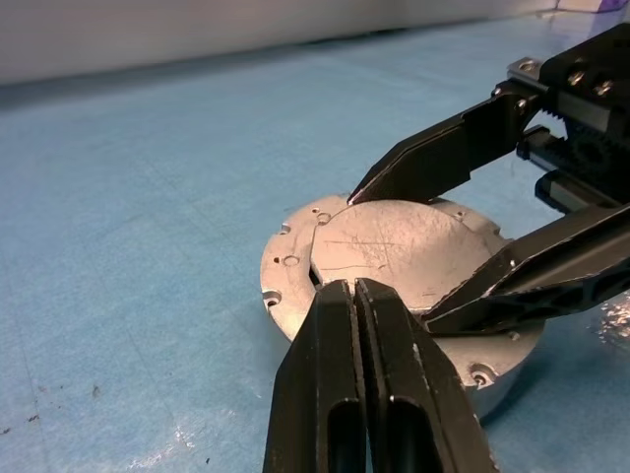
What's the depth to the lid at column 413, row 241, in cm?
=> approx. 12.8 cm
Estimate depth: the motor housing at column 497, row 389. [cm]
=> approx. 10.3 cm
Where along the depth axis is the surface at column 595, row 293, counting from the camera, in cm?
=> approx. 9.6 cm
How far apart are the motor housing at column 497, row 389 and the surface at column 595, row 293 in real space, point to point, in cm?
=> approx. 3.5 cm
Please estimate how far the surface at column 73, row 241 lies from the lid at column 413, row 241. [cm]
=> approx. 17.3 cm
